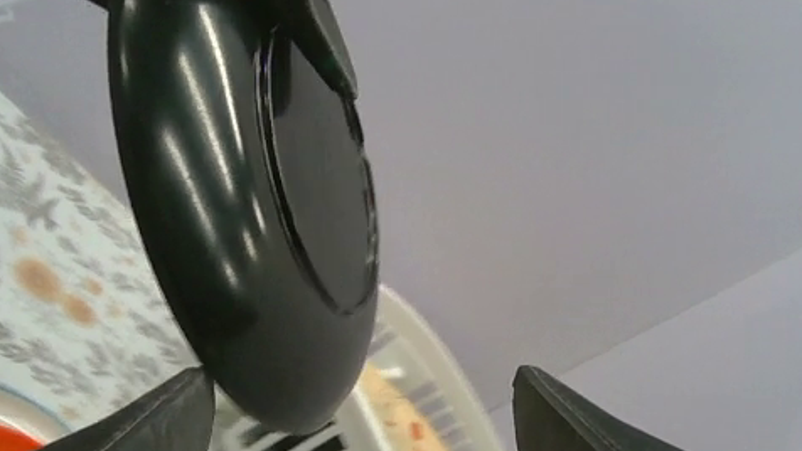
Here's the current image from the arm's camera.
* **required lateral move for the black plate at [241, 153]:** left
* **axial distance tip to the black plate:** 33 mm
